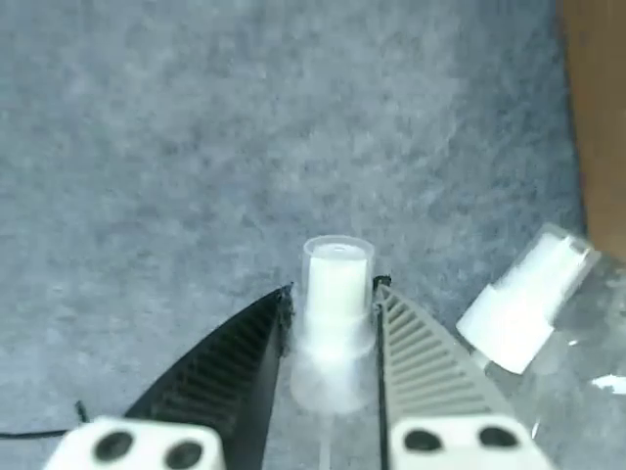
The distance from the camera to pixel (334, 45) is 4.9 in.
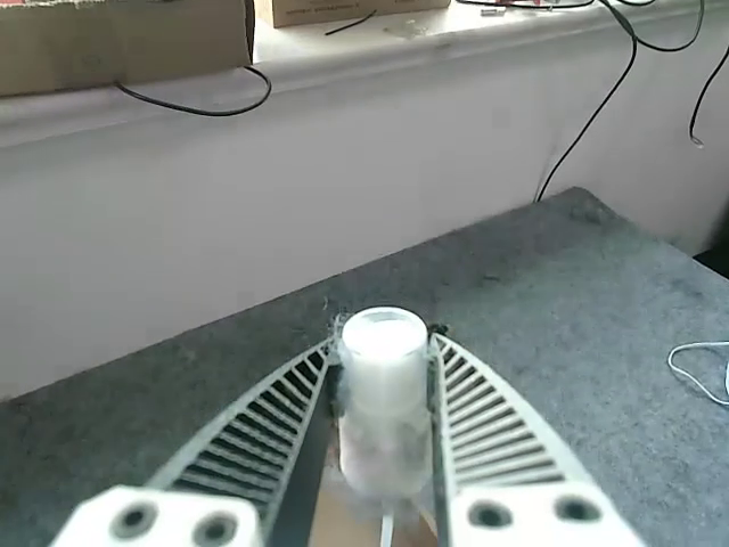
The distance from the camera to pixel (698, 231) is 45.0 in.
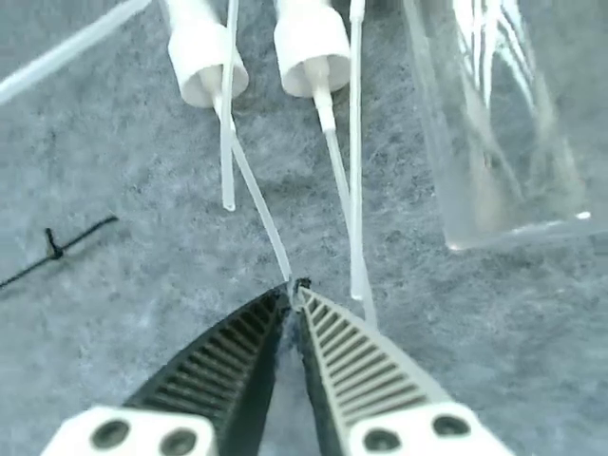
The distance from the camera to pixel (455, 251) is 4.9 in.
